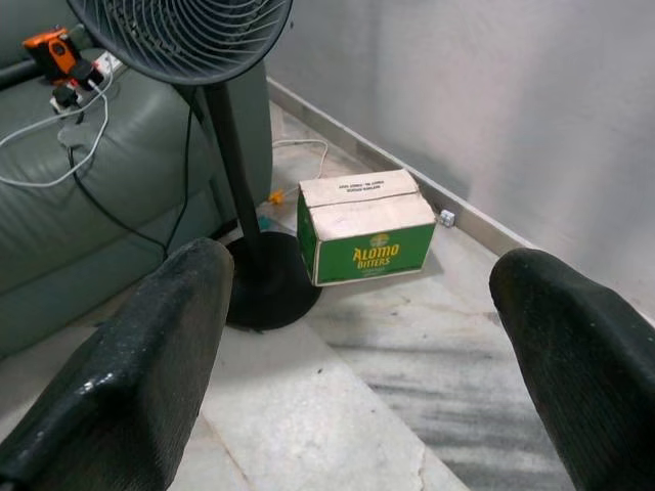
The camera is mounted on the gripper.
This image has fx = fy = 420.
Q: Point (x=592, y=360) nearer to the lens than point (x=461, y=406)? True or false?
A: true
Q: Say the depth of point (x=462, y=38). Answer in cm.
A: ~85.2 centimetres
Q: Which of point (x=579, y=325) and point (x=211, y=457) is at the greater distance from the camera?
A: point (x=211, y=457)
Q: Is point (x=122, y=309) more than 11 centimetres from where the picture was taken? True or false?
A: false
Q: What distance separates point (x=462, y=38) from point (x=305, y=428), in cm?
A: ~84.7 centimetres
